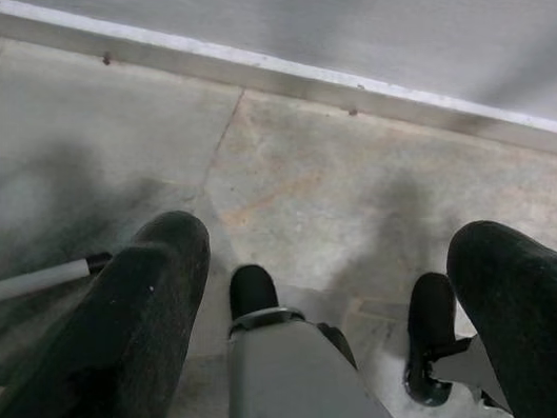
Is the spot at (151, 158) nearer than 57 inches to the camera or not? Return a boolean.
true
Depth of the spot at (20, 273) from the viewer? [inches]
24.8
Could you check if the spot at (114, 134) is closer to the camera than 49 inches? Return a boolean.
true
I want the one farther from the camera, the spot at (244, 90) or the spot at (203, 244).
spot at (244, 90)
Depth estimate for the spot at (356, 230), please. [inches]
26.0
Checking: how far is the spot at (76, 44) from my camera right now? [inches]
24.8
